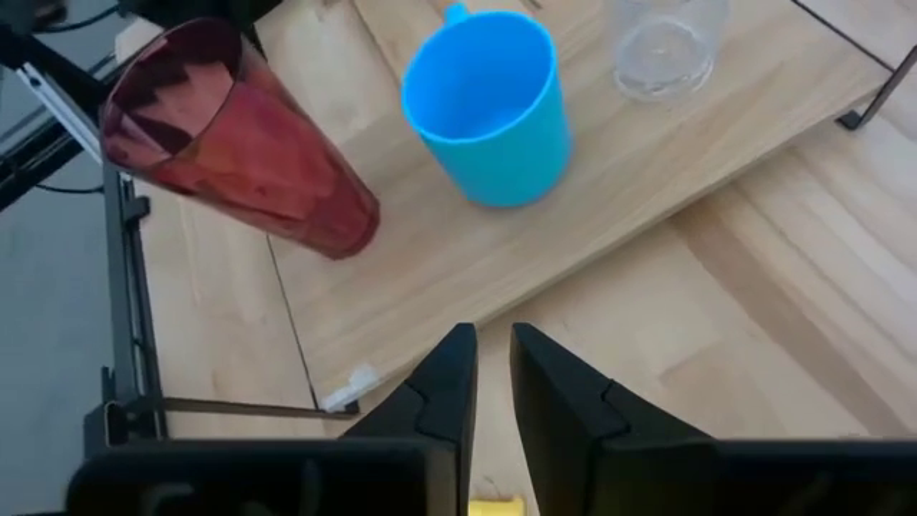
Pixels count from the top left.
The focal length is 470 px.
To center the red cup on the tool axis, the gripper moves 12 centimetres left and 3 centimetres up.
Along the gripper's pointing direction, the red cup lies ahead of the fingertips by 14 centimetres.
